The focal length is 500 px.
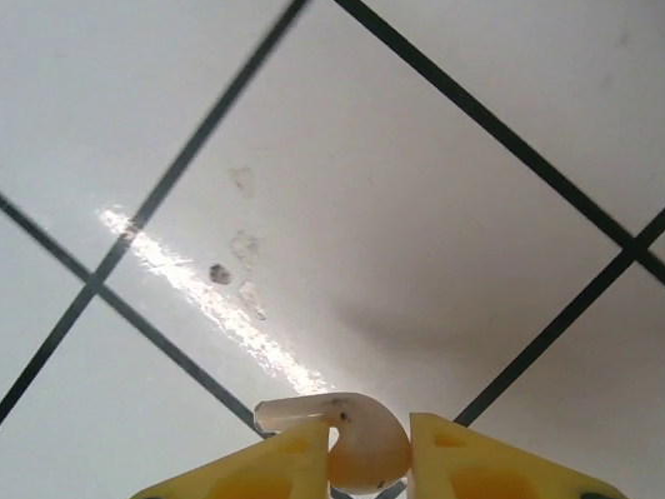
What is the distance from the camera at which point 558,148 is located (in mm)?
114

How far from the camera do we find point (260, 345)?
134 mm

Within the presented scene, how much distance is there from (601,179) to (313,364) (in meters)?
0.09

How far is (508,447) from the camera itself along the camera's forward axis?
0.07 meters

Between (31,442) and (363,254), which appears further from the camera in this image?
(31,442)

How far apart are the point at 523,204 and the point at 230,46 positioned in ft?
0.27

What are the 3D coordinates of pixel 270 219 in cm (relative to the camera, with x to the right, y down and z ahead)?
(-1.6, -0.8, 12.9)

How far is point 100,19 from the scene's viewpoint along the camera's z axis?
5.11 inches

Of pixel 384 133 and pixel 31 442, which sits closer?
pixel 384 133

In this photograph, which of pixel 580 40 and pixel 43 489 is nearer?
pixel 580 40

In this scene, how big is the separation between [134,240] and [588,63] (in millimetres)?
122

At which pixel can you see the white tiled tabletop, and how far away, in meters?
(458, 208), 0.120 meters

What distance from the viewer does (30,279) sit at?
0.471 ft

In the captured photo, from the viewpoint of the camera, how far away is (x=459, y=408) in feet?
0.41

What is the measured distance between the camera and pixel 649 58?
108mm

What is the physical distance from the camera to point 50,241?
141mm

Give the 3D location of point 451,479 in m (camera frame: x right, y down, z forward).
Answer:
(0.016, 0.032, 0.066)

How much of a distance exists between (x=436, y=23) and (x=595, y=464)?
0.12m
